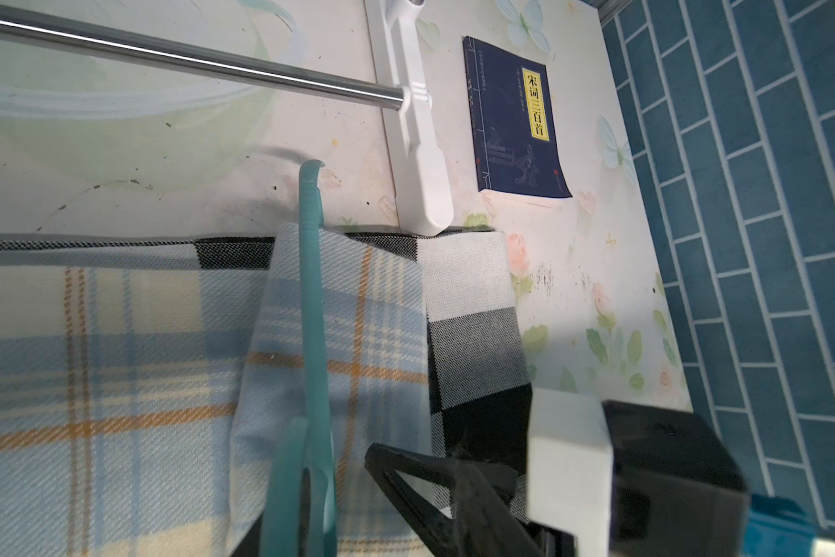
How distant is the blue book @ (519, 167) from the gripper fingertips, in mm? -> 382
